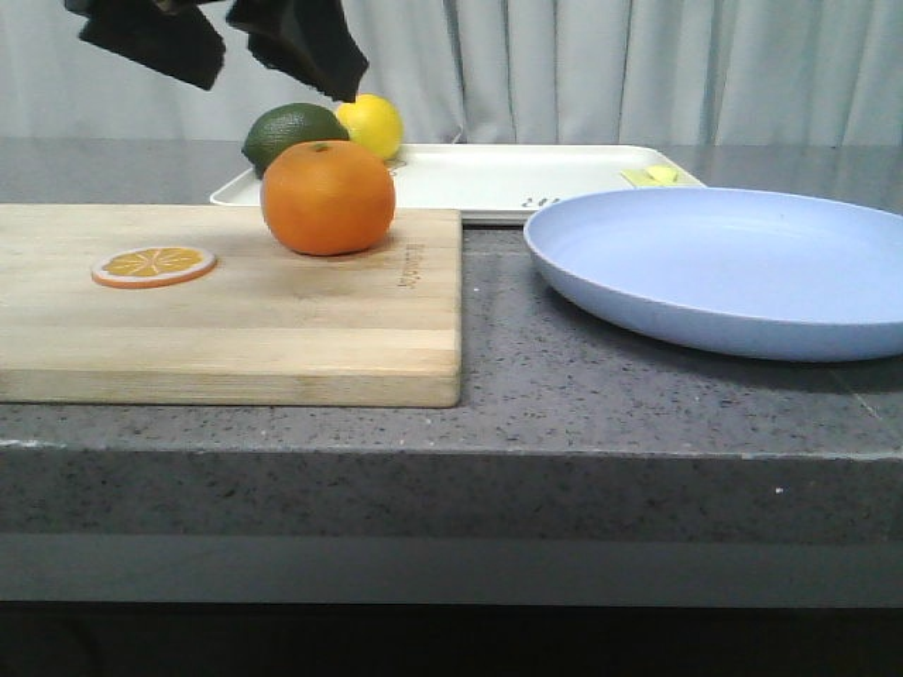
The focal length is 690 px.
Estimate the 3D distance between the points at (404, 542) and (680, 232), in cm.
28.6
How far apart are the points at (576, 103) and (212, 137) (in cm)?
43.8
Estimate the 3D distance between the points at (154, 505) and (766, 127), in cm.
80.4
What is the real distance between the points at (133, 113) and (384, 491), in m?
0.748
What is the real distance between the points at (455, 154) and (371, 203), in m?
0.373
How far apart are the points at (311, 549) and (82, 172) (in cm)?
74.5
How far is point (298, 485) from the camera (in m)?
0.250
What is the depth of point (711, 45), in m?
0.819
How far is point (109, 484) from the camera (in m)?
0.251
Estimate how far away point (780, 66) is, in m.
0.804
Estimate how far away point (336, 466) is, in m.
0.247
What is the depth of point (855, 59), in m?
0.801
